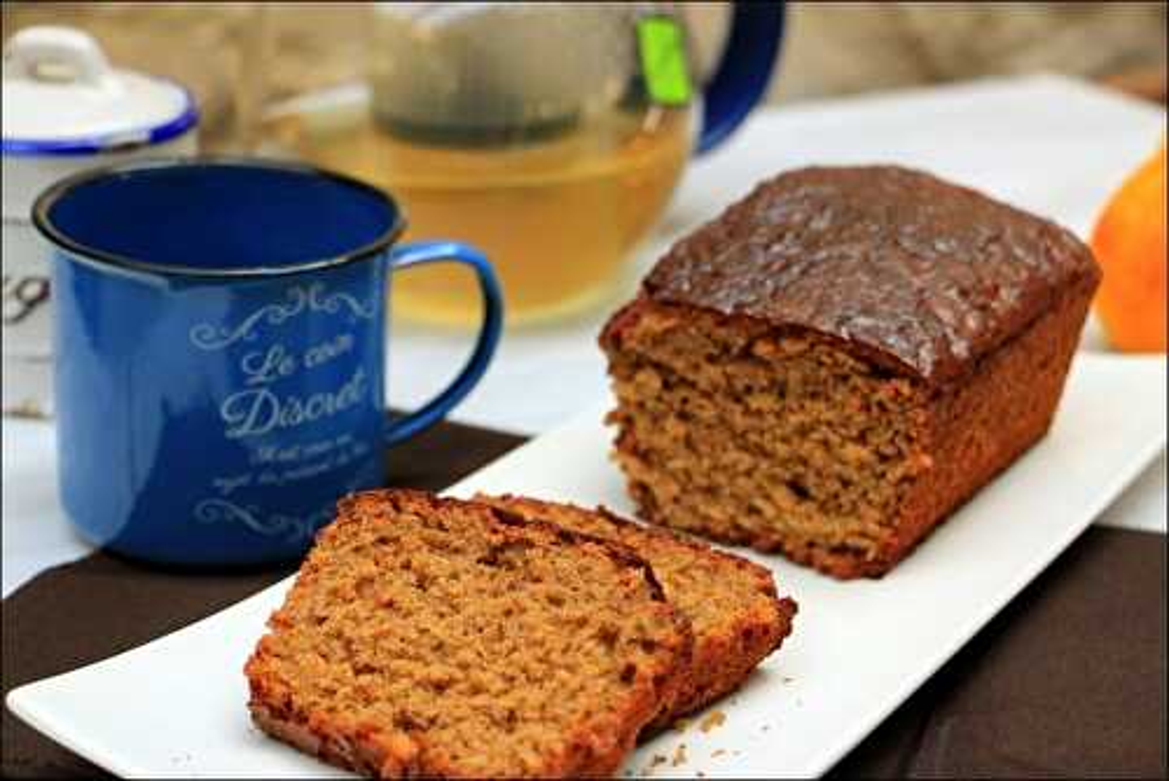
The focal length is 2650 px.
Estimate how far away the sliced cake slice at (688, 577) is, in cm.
54.8
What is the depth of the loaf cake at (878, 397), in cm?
61.7
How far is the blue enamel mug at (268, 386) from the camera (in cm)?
60.5
